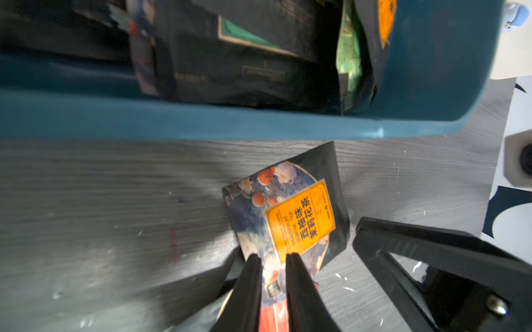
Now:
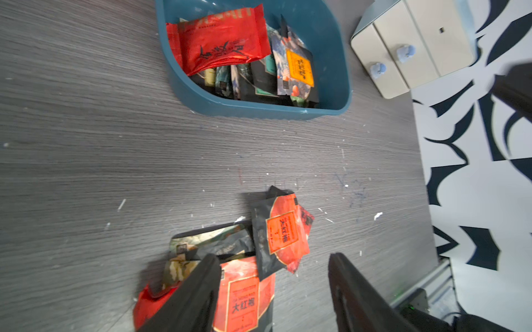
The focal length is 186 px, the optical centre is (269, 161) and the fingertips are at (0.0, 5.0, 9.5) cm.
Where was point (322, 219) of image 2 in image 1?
[338, 290]
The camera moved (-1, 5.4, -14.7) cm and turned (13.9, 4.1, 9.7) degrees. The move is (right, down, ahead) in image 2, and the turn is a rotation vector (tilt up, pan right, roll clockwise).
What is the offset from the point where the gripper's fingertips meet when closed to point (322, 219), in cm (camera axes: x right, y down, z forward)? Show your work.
Match in image 1: (338, 290)
Lens distortion: small
With the camera's turn undone = (338, 290) rotated by (-13.9, -4.1, -9.7) degrees = (366, 349)
Parallax in y = 349 - 219 = 130 px
Pixels from centre = 349 - 161 = 188 px
Depth = (focal length * move down - pixels from centre * move ahead) / parallax = (186 * 5.4 - 188 * (-14.7)) / 130 = (1004.4 - (-2763.6)) / 130 = 3768 / 130 = 29.0 cm
Right of the camera ≈ 8.3 cm
Down from the camera ≈ 8.5 cm
Offset = (right, down, depth) - fingertips = (8.3, 8.5, 29.0) - (0.0, 5.0, 9.5) = (8.3, 3.5, 19.5) cm
Is that point where the fingertips would close? no
